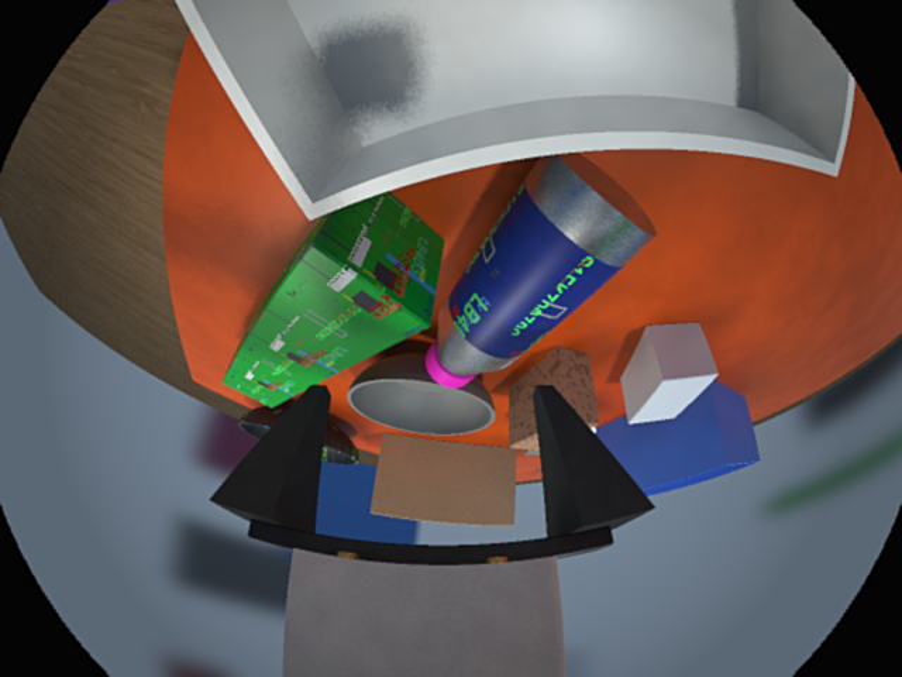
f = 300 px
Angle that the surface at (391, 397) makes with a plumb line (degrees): 43
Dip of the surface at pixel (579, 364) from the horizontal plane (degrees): 90
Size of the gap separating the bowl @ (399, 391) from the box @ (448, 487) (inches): 5.5
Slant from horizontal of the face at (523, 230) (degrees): 58
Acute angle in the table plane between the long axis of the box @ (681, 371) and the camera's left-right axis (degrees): 77
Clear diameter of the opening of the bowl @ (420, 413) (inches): 4.1
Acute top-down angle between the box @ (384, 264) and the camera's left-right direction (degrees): 42
